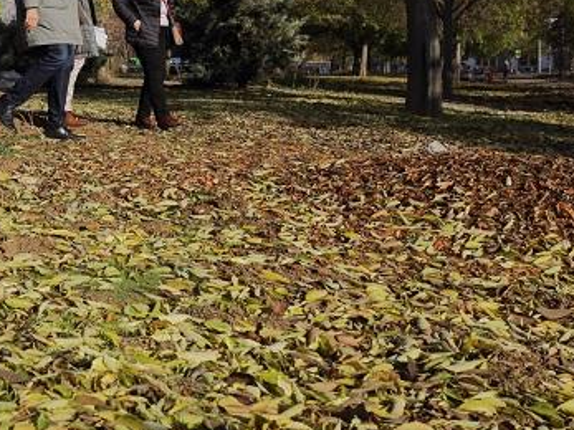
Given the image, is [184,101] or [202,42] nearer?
[184,101]

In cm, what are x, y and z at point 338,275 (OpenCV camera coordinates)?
(23, 27, 418)

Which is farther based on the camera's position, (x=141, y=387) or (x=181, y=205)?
(x=181, y=205)

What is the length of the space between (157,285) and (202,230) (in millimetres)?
925

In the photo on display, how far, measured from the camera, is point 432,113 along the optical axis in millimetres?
12514

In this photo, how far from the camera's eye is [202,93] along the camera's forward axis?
58.3 ft

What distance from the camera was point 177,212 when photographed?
502 cm

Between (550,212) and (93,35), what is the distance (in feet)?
14.6

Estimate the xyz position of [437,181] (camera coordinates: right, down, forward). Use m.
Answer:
(0.93, -0.21, 5.60)

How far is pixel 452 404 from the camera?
2.94 meters

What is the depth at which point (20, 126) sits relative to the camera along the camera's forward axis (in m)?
7.89

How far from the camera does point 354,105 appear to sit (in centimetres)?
1437

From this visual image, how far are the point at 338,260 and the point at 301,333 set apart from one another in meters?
1.00

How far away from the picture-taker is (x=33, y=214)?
4.75m

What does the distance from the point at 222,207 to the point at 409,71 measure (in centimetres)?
805

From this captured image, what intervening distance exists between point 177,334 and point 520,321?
144 cm

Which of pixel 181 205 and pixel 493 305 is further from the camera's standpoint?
pixel 181 205

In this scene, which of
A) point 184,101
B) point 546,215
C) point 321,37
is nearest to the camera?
point 546,215

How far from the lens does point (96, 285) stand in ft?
12.3

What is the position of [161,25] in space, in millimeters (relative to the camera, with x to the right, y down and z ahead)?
(-1133, -1706, 7940)

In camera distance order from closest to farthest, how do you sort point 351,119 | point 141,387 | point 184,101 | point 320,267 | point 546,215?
point 141,387 → point 320,267 → point 546,215 → point 351,119 → point 184,101

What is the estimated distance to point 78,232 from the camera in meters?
4.48

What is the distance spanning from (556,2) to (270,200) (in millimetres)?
31401
